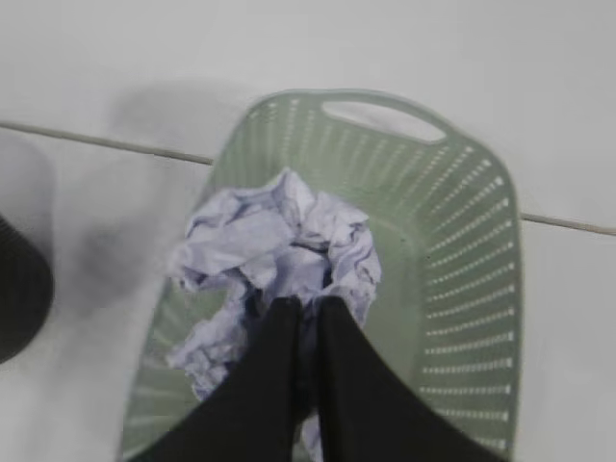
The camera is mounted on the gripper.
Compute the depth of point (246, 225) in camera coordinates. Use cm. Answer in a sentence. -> Its depth is about 11.9cm.
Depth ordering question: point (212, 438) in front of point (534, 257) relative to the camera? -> yes
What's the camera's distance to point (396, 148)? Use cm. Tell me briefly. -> 26.4cm from the camera.
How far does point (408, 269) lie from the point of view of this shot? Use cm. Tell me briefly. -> About 29.7cm.
